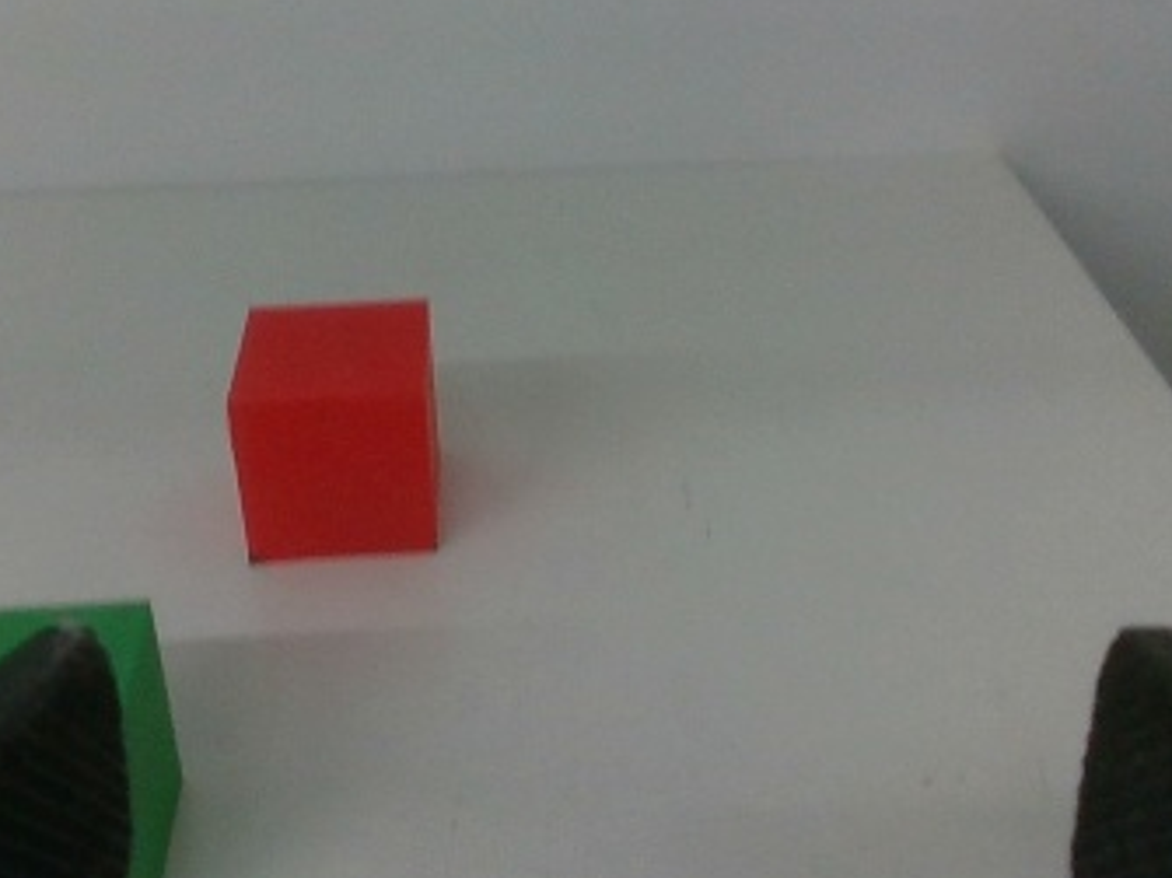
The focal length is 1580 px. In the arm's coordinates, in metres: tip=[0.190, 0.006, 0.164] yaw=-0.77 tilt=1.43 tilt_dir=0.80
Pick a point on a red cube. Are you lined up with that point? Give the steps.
Red cube: at (334, 428)
Going straight down, the gripper lands: below the picture
Error right in the picture ≈ -0.054 m
Error up in the picture ≈ 0.244 m
Picture right, in the arm's axes = (cos(yaw), sin(yaw)) = (cos(-0.77), sin(-0.77)) = (0.718, -0.696)
Picture up, in the arm's axes = (-sin(yaw), cos(yaw)) = (0.696, 0.718)
Move = error right × picture right + error up × picture up = -0.054 × (0.718, -0.696) + 0.244 × (0.696, 0.718) = (0.131, 0.213) m
New position = tip + move = (0.190, 0.006) + (0.131, 0.213) = (0.321, 0.219) m
Length of the move = √(0.131² + 0.213²) = 0.250 m
Lined up (within 0.02 m)? 0.250 ≥ 0.02, so no
